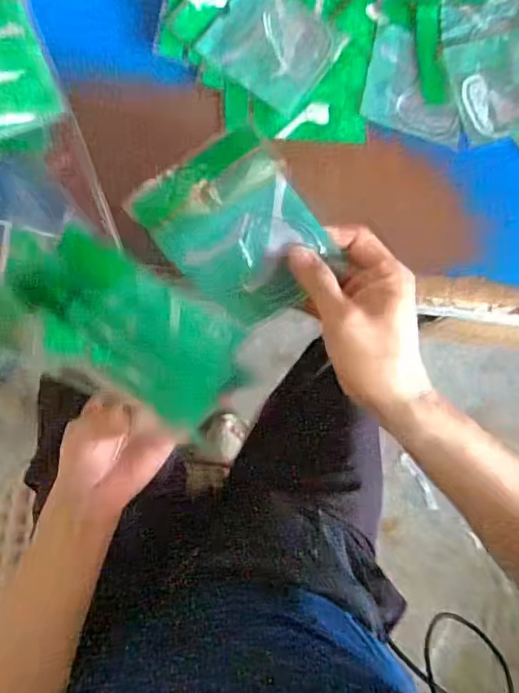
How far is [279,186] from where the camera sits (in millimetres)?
319

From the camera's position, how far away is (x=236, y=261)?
1.143ft

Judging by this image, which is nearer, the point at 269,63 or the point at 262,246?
the point at 262,246

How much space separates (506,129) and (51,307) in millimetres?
454

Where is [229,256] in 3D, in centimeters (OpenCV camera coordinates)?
(-2.2, -6.4, 34.6)

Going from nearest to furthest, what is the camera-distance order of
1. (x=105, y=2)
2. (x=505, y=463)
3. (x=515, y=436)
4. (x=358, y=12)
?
(x=505, y=463) → (x=105, y=2) → (x=358, y=12) → (x=515, y=436)

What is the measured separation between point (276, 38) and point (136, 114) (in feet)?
0.486

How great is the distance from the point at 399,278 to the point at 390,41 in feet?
0.948

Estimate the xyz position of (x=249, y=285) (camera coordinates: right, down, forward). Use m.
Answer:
(-0.008, -0.045, 0.357)

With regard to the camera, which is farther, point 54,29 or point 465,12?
point 465,12

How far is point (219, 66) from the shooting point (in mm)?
439

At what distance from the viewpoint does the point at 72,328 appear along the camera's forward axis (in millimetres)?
281

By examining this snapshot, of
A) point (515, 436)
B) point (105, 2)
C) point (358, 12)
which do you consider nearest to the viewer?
point (105, 2)

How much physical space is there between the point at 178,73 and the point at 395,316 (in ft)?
0.969

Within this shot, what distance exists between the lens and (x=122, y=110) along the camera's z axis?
1.374 ft

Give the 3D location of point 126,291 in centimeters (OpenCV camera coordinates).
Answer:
(-8.1, -3.3, 29.1)

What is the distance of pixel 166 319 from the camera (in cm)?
30.1

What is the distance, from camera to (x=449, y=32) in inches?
19.35

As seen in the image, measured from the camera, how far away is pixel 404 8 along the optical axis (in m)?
0.486

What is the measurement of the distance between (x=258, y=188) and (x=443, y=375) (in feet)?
3.575

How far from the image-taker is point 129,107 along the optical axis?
0.420 meters

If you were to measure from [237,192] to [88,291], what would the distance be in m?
0.122

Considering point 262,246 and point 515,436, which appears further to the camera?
point 515,436
